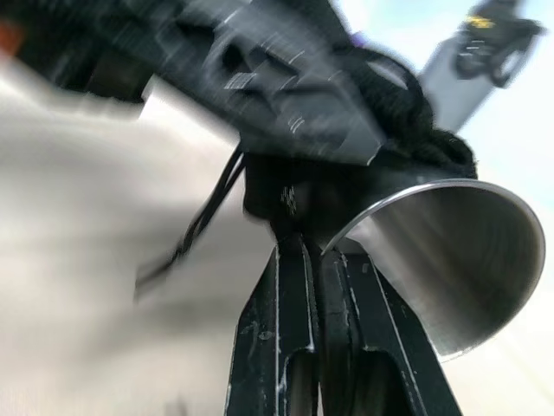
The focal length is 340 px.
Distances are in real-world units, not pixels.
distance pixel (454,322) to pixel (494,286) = 0.018 metres
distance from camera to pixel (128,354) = 0.136 metres
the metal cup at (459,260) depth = 0.109 metres
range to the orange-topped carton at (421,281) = orange-topped carton not visible
